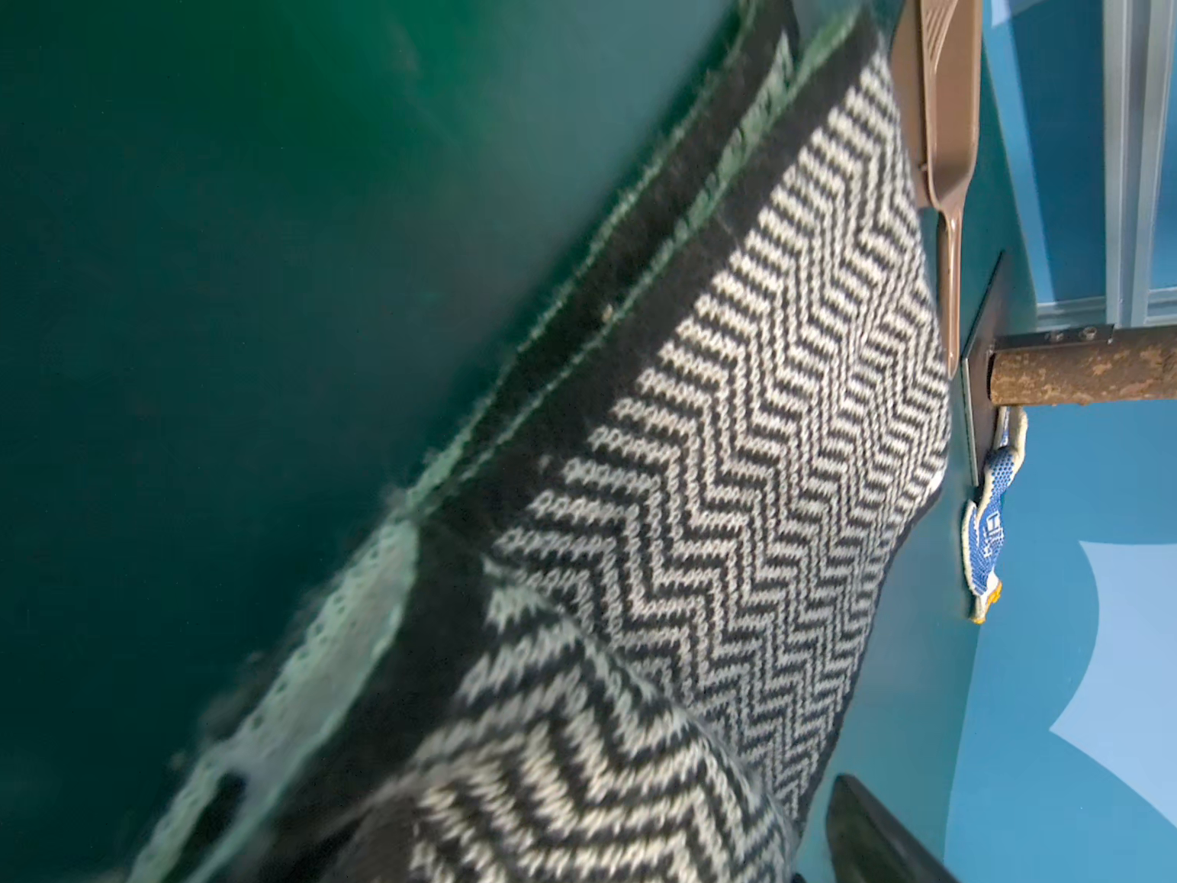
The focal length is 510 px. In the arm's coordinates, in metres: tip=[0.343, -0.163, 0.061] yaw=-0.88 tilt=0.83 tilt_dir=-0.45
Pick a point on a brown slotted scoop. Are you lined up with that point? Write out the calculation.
Brown slotted scoop: at (937, 36)
Where the gripper would land if lowered vertically: (490, 676)
Offset right in the picture: about 0.234 m
Offset up in the picture: about 0.218 m
Picture right, in the arm's axes = (cos(yaw), sin(yaw)) = (cos(-0.88), sin(-0.88)) = (0.637, -0.771)
Picture up, in the arm's axes = (-sin(yaw), cos(yaw)) = (0.771, 0.637)
Move = offset right * picture right + offset up * picture up = 0.234 * (0.637, -0.771) + 0.218 * (0.771, 0.637) = (0.317, -0.042) m
New position = tip + move = (0.343, -0.163) + (0.317, -0.042) = (0.660, -0.205) m
Length of the move = sqrt(0.317^2 + (-0.042)^2) = 0.320 m
Lined up (within 0.02 m)? 0.320 >= 0.02, so no
